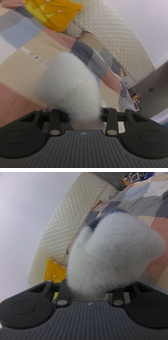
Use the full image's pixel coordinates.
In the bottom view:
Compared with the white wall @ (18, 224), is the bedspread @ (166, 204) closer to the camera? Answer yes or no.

Yes

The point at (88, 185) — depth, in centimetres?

89.1 centimetres

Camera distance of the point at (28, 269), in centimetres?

129.2 centimetres

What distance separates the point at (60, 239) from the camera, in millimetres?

1097 millimetres

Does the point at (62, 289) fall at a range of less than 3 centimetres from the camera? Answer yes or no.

No

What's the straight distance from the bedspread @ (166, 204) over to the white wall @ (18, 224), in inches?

59.9 inches

